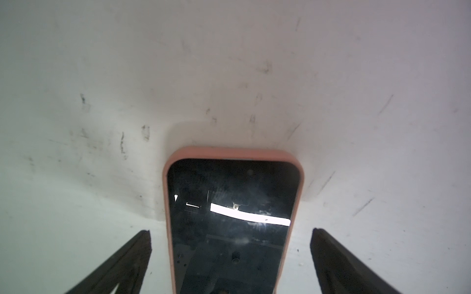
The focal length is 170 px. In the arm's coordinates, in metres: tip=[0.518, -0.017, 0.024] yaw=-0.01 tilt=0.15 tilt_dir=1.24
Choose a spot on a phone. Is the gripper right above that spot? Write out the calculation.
Phone: pixel (233, 191)
Spot straight below the gripper: (230, 229)
Error right in the picture ≈ 0.002 m
Error up in the picture ≈ 0.026 m
Picture right, in the arm's axes = (cos(yaw), sin(yaw)) = (cos(-0.01), sin(-0.01)) = (1.000, -0.010)
Picture up, in the arm's axes = (-sin(yaw), cos(yaw)) = (0.010, 1.000)
Move = error right × picture right + error up × picture up = 0.002 × (1.000, -0.010) + 0.026 × (0.010, 1.000) = (0.002, 0.026) m
Target = tip + move = (0.518, -0.017) + (0.002, 0.026) = (0.520, 0.009) m
Distance to move = √(0.002² + 0.026²) = 0.026 m
Lined up (within 0.02 m)? 0.026 ≥ 0.02, so no
